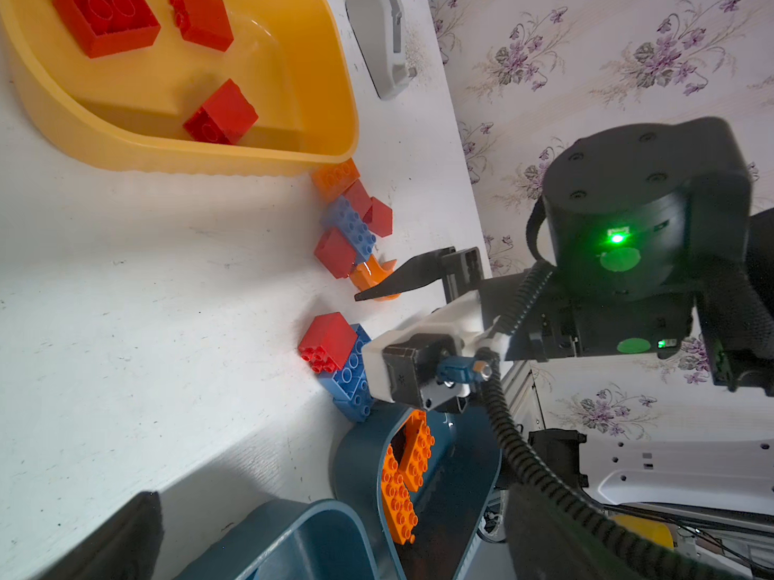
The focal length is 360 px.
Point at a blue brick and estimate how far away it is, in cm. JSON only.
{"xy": [339, 217], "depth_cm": 35.7}
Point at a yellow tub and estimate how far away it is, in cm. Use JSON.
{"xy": [109, 107], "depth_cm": 23.3}
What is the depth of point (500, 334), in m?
0.188
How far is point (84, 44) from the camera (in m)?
0.220
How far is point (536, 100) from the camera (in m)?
0.658
